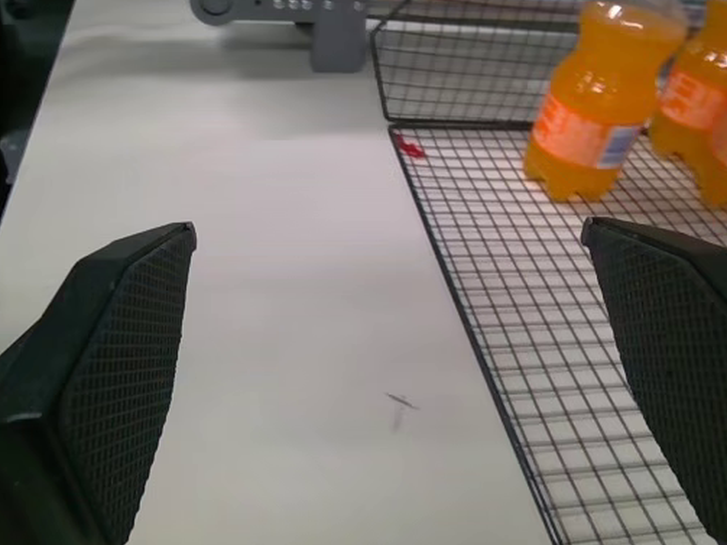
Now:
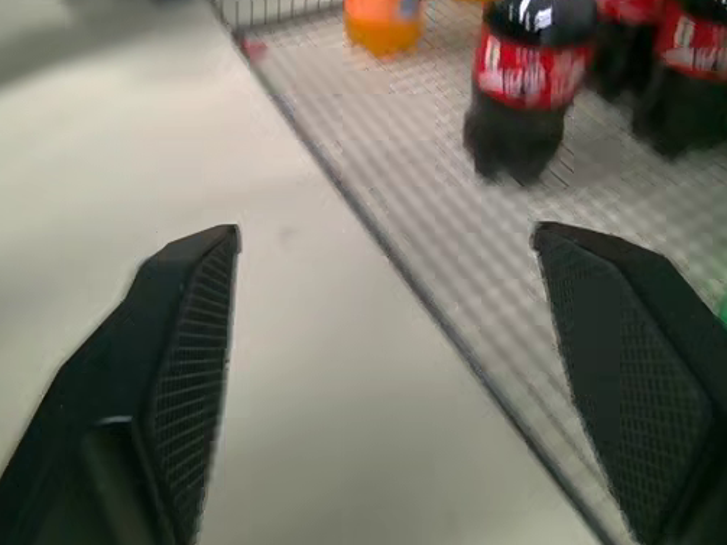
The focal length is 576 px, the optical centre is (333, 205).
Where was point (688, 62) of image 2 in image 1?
out of view
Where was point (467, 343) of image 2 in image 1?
out of view
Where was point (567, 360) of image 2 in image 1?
on the gripper
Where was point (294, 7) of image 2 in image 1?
[466, 115]
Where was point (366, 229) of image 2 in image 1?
[509, 438]
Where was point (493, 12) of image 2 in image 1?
out of view
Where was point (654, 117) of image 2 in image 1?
out of view
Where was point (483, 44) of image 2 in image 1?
out of view
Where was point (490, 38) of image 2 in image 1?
out of view
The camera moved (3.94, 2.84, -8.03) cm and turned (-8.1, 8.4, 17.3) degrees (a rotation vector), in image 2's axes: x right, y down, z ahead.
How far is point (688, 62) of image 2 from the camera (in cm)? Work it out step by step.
Match in image 1: out of view, so can't triangulate
Estimated depth ≈ 32.7 cm
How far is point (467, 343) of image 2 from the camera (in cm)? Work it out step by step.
Match in image 1: out of view, so can't triangulate
Estimated depth ≈ 28.8 cm
